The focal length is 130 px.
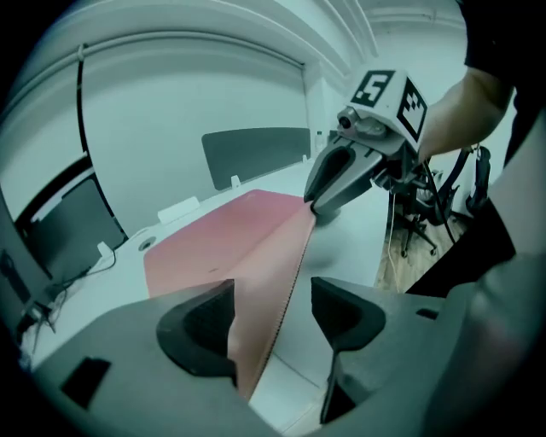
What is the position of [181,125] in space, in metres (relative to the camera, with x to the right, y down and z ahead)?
(-0.489, -0.487, 0.508)

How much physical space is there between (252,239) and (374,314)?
24.2 centimetres

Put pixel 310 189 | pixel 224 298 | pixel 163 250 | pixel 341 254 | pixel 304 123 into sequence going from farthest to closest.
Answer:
pixel 304 123 > pixel 163 250 > pixel 341 254 > pixel 310 189 > pixel 224 298

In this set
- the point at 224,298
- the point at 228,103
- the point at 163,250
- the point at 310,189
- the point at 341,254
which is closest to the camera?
the point at 224,298

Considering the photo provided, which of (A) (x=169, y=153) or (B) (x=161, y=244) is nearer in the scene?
(B) (x=161, y=244)

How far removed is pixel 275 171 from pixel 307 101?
1.076 m

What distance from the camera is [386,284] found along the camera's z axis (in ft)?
2.389

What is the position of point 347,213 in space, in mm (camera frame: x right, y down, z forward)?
(184, -10, 297)

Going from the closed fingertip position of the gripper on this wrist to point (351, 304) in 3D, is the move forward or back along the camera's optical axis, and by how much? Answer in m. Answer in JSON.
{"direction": "back", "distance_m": 0.060}

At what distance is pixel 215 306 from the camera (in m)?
0.061

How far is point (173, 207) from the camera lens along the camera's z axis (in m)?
0.399

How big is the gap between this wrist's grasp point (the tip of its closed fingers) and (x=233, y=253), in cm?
15.5

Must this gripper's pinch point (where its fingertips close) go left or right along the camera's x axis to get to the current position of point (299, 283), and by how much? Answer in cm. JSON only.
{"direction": "right", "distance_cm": 2.8}

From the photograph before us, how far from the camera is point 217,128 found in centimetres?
65.0

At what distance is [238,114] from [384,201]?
930 millimetres

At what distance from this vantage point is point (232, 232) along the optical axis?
0.969 feet

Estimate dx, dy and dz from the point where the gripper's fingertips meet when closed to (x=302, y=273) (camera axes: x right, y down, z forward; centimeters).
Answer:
(3.5, 3.1, 7.4)

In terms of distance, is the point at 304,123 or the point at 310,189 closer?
the point at 310,189

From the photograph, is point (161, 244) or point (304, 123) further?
point (304, 123)

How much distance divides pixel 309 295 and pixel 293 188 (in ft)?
1.313

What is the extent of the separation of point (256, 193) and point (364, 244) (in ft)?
1.289

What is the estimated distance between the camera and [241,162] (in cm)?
56.5

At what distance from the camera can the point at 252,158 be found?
597 mm

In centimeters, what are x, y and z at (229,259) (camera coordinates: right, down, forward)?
(-8.2, 7.7, 22.6)

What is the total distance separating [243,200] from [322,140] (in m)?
0.694

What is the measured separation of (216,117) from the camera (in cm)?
61.7

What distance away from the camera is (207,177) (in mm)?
708
